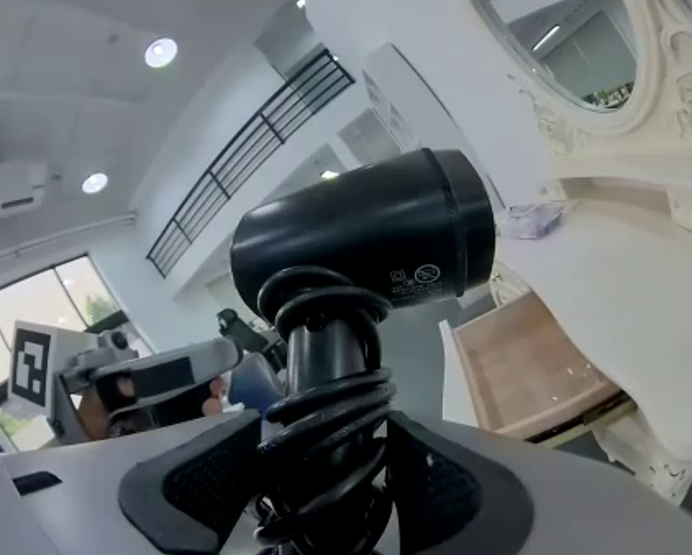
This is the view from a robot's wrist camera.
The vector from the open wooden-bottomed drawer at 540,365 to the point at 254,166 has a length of 459 cm.
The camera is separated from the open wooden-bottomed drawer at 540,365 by 42 cm.
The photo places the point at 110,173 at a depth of 345 cm.
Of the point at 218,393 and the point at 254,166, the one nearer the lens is the point at 218,393.
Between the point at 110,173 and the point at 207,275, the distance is 300 cm.
